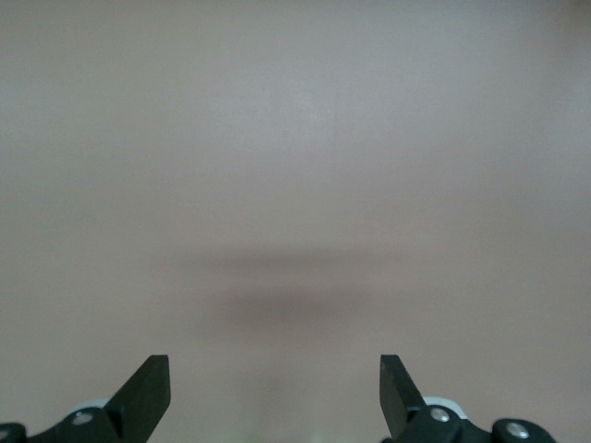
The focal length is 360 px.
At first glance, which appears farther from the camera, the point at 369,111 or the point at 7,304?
the point at 7,304

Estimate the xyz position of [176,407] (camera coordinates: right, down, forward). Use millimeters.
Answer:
(-231, 346, 675)

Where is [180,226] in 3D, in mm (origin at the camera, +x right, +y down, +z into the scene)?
(-205, 2, 621)

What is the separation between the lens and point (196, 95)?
0.585m

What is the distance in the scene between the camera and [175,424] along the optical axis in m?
0.681

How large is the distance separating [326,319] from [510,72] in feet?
1.697

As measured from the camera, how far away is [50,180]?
60.8 centimetres

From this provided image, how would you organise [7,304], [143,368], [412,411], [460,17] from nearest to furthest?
[412,411] < [143,368] < [460,17] < [7,304]

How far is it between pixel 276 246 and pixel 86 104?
395mm

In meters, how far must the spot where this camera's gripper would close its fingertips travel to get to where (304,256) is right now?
0.464

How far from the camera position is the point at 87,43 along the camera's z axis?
57.2cm

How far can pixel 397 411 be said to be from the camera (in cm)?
12.3

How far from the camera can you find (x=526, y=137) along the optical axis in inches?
23.38

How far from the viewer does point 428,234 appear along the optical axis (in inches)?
24.44

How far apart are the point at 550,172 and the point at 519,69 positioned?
0.587 feet

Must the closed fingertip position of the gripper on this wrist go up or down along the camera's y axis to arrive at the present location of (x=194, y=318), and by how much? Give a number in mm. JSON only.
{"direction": "down", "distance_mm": 107}

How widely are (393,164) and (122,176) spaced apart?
46.1 centimetres

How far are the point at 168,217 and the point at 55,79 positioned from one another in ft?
0.939

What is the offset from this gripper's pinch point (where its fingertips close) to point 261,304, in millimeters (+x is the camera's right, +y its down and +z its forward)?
(-55, 79, 478)

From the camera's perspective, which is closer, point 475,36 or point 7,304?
point 475,36

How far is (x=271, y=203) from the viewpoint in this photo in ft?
2.012

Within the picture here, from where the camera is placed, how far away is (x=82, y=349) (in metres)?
0.657

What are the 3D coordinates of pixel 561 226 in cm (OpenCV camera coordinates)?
(45.9, 0.2, 61.7)

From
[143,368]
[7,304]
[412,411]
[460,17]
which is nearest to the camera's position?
[412,411]

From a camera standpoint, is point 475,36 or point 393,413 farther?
point 475,36

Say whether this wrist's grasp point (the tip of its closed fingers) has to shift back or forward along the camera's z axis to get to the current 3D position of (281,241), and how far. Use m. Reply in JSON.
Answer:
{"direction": "forward", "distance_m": 0.460}

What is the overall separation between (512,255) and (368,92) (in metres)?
0.378
